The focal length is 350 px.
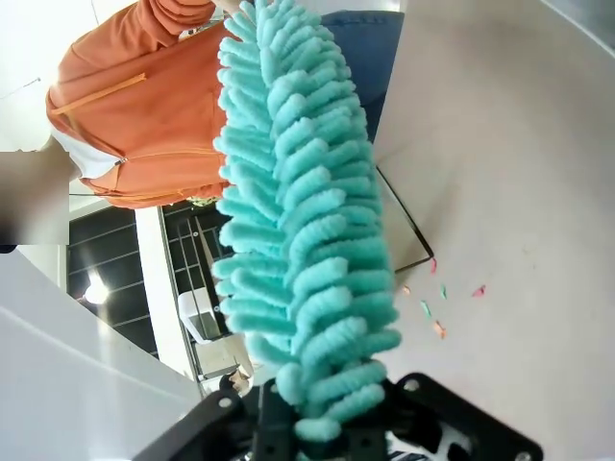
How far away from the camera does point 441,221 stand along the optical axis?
475mm

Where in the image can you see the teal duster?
(303, 210)

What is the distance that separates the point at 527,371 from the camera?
1.188ft

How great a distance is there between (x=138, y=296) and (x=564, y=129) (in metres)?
6.454

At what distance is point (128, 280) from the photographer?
575.5 centimetres

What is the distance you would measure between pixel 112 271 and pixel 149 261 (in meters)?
0.791

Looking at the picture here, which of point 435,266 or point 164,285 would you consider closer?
point 435,266

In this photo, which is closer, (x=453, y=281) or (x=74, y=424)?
(x=453, y=281)

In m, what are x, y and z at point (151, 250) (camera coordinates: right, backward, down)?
(-2.903, -5.957, 0.238)

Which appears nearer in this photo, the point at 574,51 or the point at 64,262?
the point at 574,51

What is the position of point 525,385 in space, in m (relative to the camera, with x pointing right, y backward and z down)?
(0.291, -0.370, 0.199)

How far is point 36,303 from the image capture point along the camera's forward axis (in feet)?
6.594

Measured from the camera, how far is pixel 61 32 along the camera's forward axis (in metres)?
2.717

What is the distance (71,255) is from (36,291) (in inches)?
172.93

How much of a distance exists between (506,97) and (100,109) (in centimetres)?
68.7

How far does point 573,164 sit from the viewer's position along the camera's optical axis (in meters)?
0.243

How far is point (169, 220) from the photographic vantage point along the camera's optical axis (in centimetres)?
632.4

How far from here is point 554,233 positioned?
286mm
